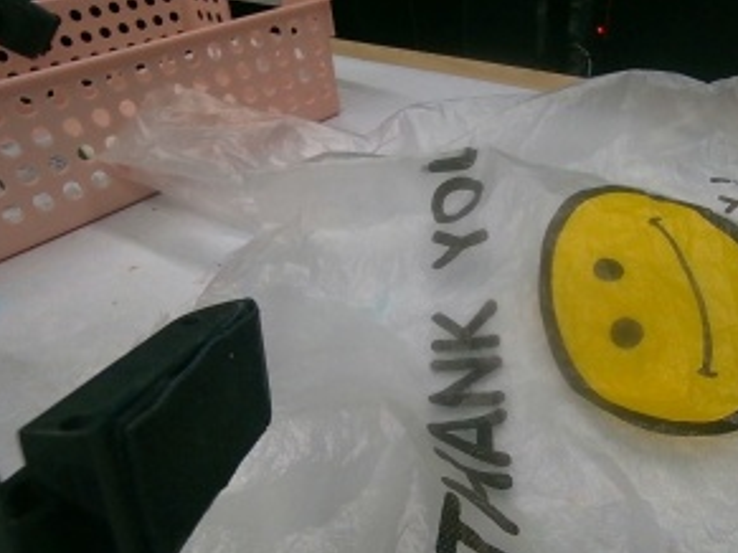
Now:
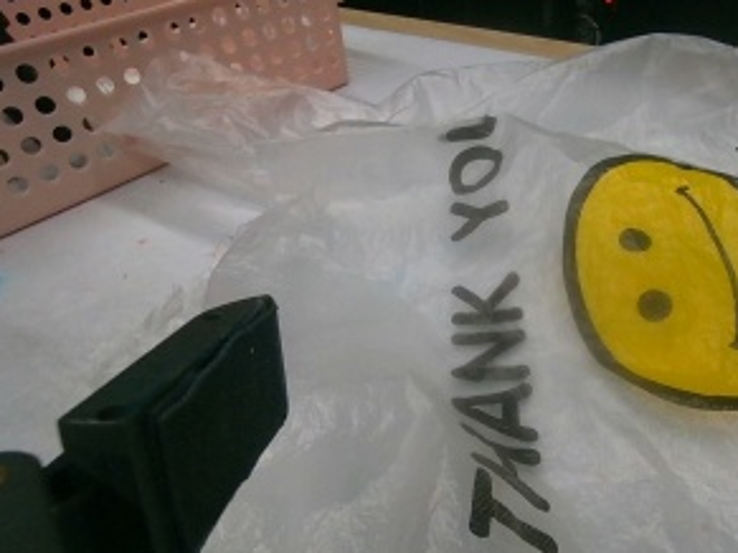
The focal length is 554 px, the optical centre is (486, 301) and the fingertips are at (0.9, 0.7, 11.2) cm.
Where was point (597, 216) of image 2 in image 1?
[572, 246]
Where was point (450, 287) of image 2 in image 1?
[430, 315]
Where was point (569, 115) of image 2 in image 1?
[549, 147]
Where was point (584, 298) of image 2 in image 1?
[559, 325]
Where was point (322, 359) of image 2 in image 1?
[300, 386]
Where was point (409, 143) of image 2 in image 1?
[393, 173]
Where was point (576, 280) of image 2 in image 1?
[552, 308]
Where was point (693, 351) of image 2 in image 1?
[662, 377]
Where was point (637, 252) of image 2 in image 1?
[611, 281]
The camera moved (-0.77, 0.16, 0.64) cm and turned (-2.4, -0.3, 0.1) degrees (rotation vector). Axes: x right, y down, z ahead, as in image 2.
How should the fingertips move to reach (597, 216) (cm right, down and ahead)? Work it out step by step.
In image 1: (572, 246)
Lens distortion: small
Without the rotation = (572, 246) rotated by (2.4, 0.3, -0.1) degrees = (575, 222)
Parallax in x = 575 - 597 = -22 px
Pixels from centre = 575 - 486 = 89 px
Depth = (focal length * move right - pixels from centre * move ahead) / parallax = (554 * (-0.77) - 89 * 0.64) / (-22) = (-426.58 - 56.96) / (-22) = -483.54 / (-22) = 22.0 cm
Right of the camera = (x - centre x) * depth / focal length = (597 - 486) * 22.0 / 554 = 4.4 cm
Down from the camera = (y - centre y) * depth / focal length = (216 - 301) * 22.0 / 554 = -3.4 cm
From the fingertips = (right, down, depth) - fingertips = (4.4, -3.4, 22.0) - (0.9, 0.7, 11.2) = (3.5, -4.1, 10.8) cm
If I closed now, would that point be between the fingertips? no
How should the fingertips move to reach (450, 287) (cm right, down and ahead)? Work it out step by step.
In image 1: (430, 315)
Lens distortion: small
Without the rotation = (430, 315) rotated by (2.4, 0.3, -0.1) degrees = (433, 292)
Parallax in x = 433 - 450 = -17 px
Pixels from centre = 433 - 486 = -53 px
Depth = (focal length * move right - pixels from centre * move ahead) / parallax = (554 * (-0.77) - (-53) * 0.64) / (-17) = (-426.58 - (-33.92)) / (-17) = -392.66 / (-17) = 23.1 cm
Right of the camera = (x - centre x) * depth / focal length = (450 - 486) * 23.1 / 554 = -1.5 cm
Down from the camera = (y - centre y) * depth / focal length = (287 - 301) * 23.1 / 554 = -0.6 cm
From the fingertips = (right, down, depth) - fingertips = (-1.5, -0.6, 23.1) - (0.9, 0.7, 11.2) = (-2.4, -1.3, 11.9) cm
If I closed now, would that point be between the fingertips? no
